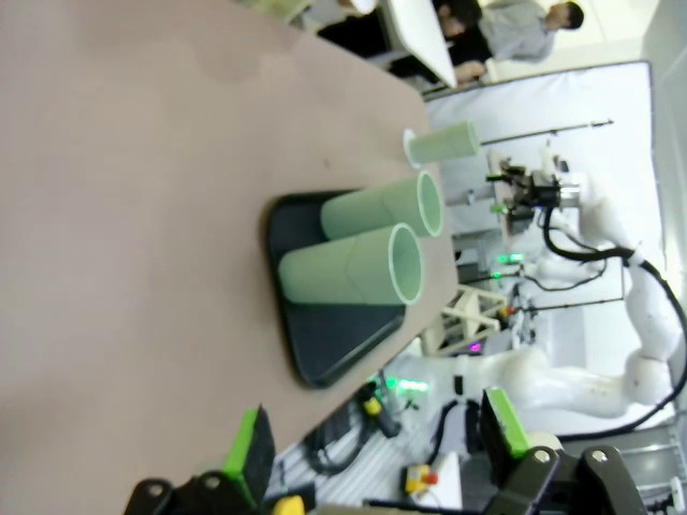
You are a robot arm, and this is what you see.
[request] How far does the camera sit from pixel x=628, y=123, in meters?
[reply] I'd estimate 2.336 m.
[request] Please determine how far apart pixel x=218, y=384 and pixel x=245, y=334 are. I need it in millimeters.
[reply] Best guess: 67 mm.
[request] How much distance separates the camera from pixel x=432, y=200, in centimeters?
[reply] That's 54.5 cm.
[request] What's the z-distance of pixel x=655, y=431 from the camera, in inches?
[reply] Pixel x=655, y=431 sits about 112.3 in away.
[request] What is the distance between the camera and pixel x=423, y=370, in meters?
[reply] Roughly 1.013 m.
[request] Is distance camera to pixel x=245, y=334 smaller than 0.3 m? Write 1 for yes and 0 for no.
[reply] 0
